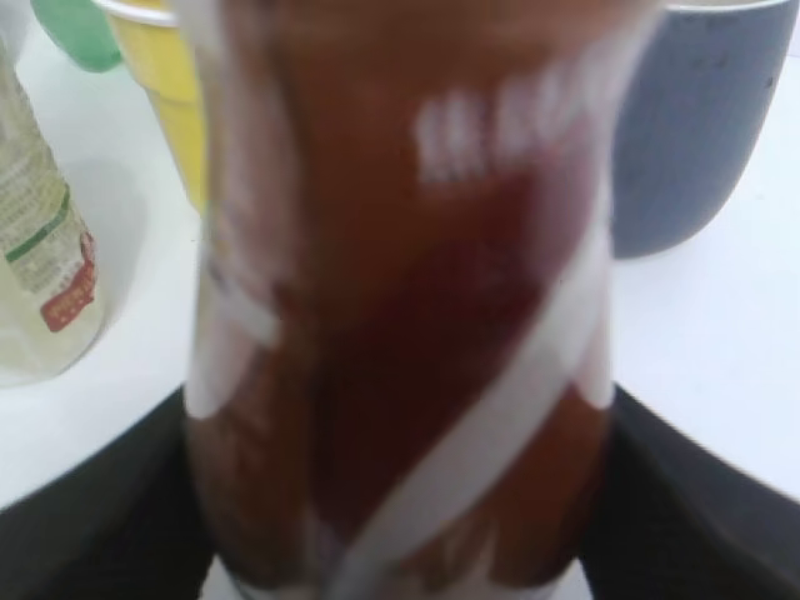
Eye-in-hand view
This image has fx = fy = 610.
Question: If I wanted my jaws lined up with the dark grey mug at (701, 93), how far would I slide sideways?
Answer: right: 7.7 cm

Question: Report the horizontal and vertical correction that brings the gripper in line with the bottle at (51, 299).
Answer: left: 8.3 cm, then up: 0.6 cm

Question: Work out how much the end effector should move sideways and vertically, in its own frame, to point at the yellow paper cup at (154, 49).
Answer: left: 5.9 cm, then up: 6.1 cm

